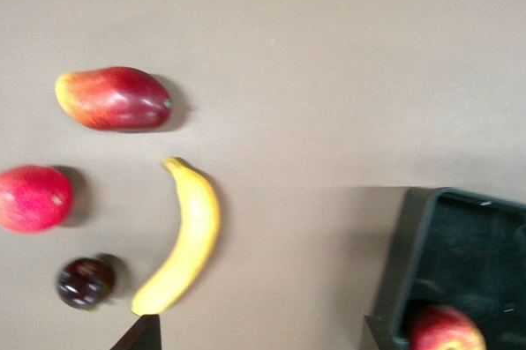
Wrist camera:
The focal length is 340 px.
Looking through the wrist camera, on which side of the gripper would you not find the banana: left or right? right
To reach the banana from the image centre, should the gripper move towards or away from the image's left edge? towards
Suppose a fan blew on the dark fruit near (84, 283) from the side that faces away from the centre of the picture. Which way would it get pushed, left or right? right
